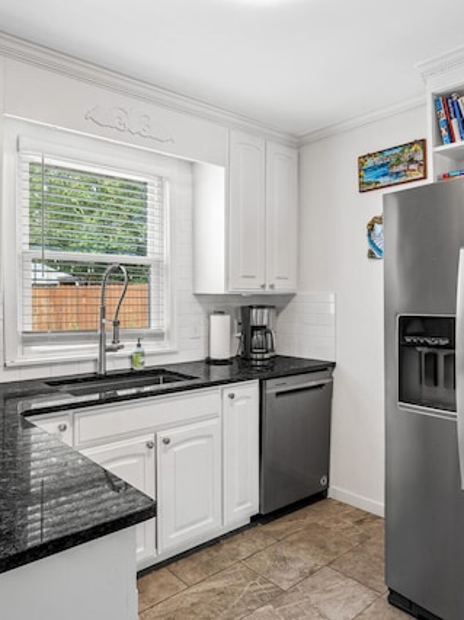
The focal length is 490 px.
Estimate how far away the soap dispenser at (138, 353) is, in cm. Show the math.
Edge pixels: (138, 338), (137, 369)
Real size: about 17.9 cm
Size in pixels = sqrt((138 - 137)^2 + (369 - 338)^2) = 31 px
Distance = focal length * real size / size in pixels = 490 * 17.9 / 31 = 282.9 cm
